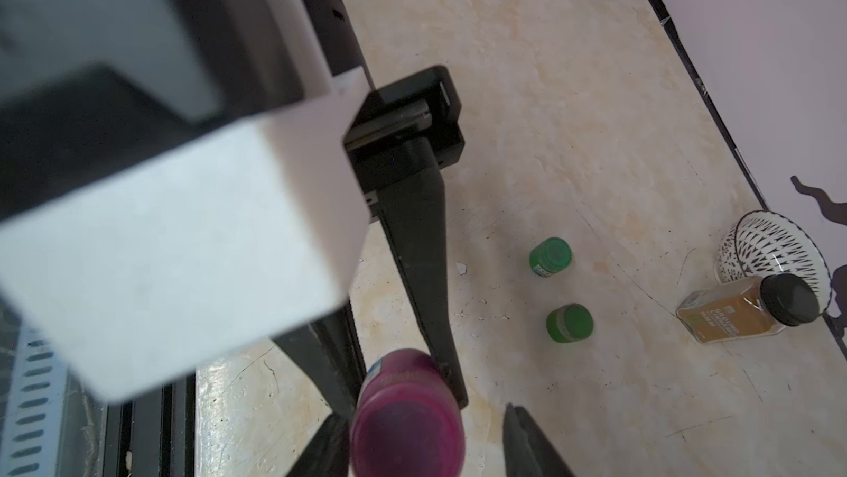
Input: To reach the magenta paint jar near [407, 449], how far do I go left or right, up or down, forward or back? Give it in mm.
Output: 5 left, 8 down, 0 forward
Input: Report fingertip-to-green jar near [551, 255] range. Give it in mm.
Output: 306
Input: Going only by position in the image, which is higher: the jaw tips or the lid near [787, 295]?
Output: the lid near [787, 295]
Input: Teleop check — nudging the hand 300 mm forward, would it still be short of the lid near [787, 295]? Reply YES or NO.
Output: NO
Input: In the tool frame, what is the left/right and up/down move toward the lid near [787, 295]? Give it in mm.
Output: 322 right, 104 down
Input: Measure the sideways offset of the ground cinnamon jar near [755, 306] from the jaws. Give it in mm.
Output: 305 right
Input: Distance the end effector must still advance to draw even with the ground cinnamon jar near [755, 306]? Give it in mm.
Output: 204
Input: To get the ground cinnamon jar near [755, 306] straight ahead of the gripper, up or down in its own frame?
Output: down
